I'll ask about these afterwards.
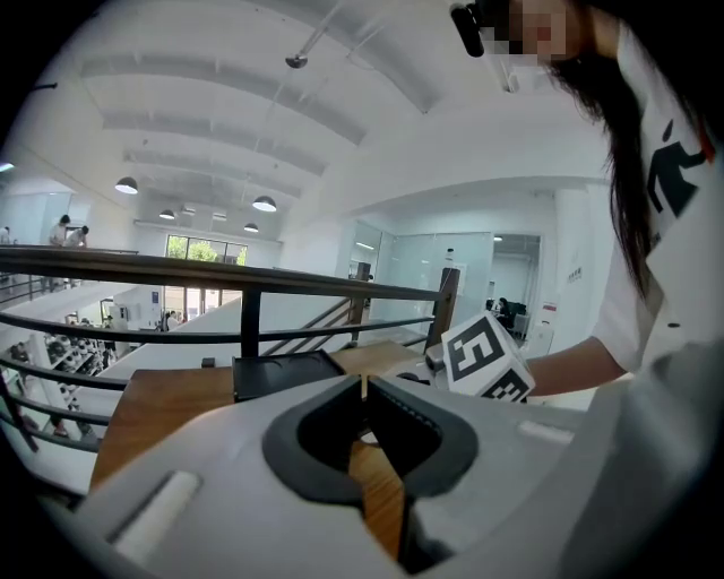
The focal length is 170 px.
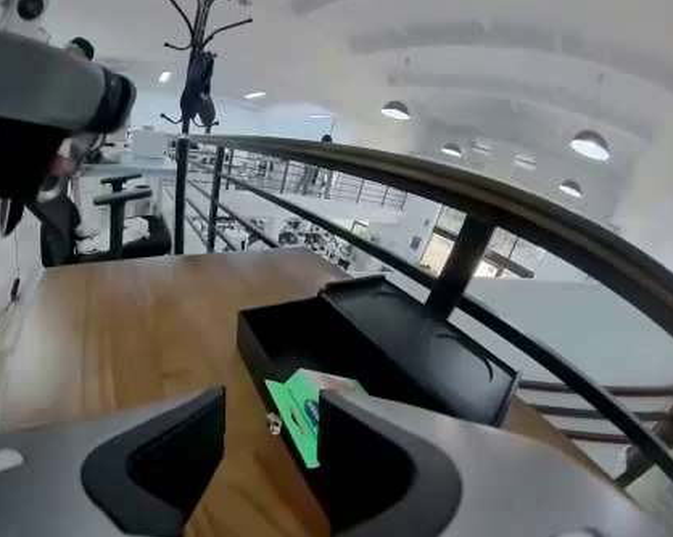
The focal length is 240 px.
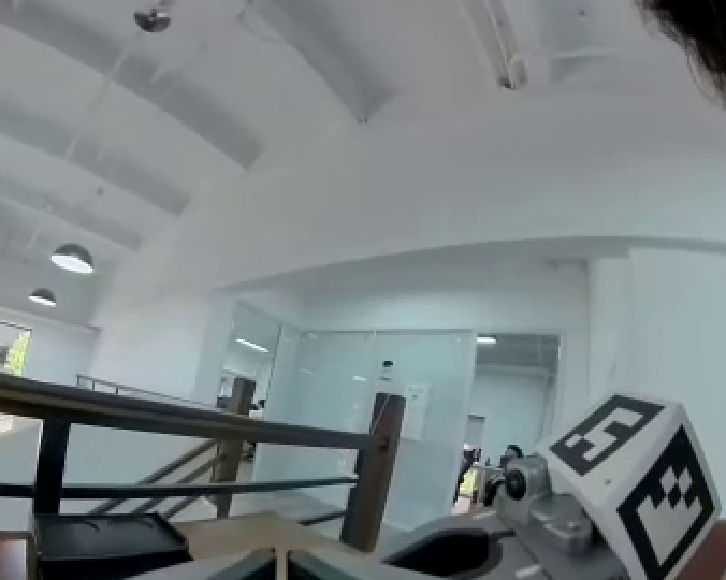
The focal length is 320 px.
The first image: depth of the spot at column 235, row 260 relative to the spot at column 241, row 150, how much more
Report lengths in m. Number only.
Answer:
2.28
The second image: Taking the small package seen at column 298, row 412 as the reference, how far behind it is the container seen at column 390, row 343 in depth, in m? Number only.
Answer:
0.12
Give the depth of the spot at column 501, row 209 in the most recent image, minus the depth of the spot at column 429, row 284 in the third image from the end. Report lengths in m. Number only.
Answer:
-1.81
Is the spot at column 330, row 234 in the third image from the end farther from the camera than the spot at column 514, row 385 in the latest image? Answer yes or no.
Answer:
No
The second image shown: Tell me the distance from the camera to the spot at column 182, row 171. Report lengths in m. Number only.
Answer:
0.89
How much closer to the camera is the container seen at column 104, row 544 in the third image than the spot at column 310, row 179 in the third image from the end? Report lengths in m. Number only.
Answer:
3.67
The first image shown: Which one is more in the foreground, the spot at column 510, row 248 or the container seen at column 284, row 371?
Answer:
container seen at column 284, row 371
